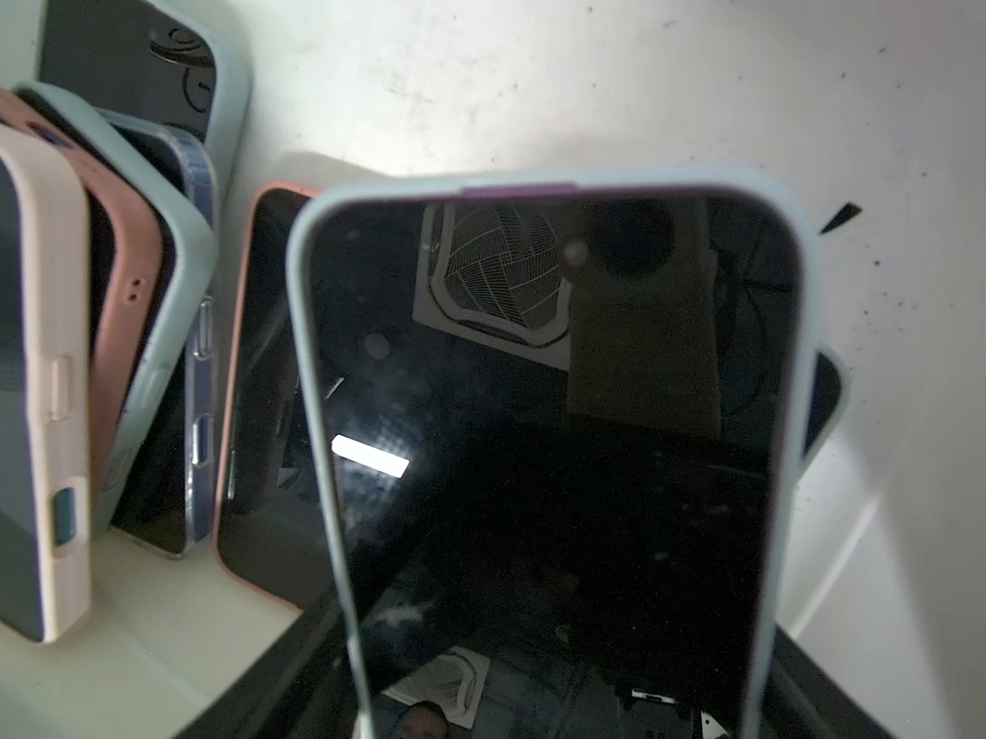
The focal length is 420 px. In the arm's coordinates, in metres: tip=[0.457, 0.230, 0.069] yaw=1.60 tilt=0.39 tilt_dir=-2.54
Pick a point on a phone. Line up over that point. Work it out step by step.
Phone: pixel (180, 290)
Spot straight below the gripper: (554, 505)
Error right in the image ≈ -0.112 m
Error up in the image ≈ 0.065 m
Image right, in the arm's axes = (cos(yaw), sin(yaw)) = (cos(1.60), sin(1.60)) = (-0.029, 1.000)
Image up, in the arm's axes = (-sin(yaw), cos(yaw)) = (-1.000, -0.029)
Move = error right × image right + error up × image up = -0.112 × (-0.029, 1.000) + 0.065 × (-1.000, -0.029) = (-0.062, -0.114) m
Goal = tip + move = (0.457, 0.230) + (-0.062, -0.114) = (0.395, 0.116) m
Length of the move = √((-0.062)² + (-0.114)²) = 0.130 m
Lined up already (within 0.02 m)? 0.130 ≥ 0.02, so no
